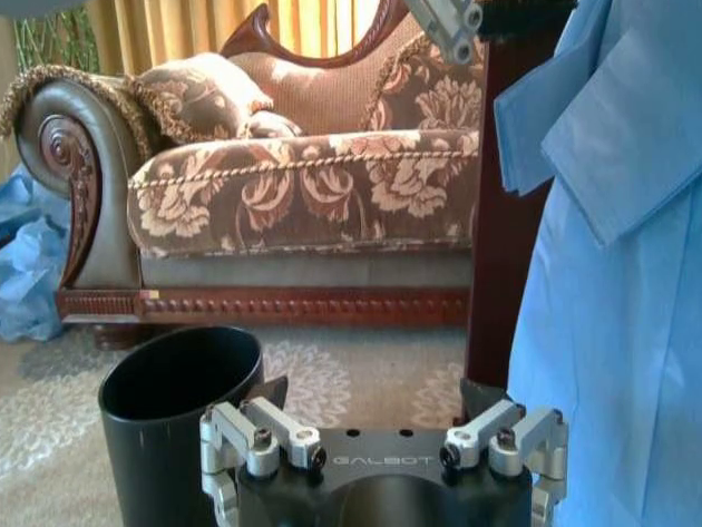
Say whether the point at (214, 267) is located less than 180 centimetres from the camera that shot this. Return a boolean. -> True
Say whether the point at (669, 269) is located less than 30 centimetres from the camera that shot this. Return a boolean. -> True
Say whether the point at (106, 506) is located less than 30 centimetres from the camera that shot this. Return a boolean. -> False
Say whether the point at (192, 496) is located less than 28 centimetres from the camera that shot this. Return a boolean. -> False
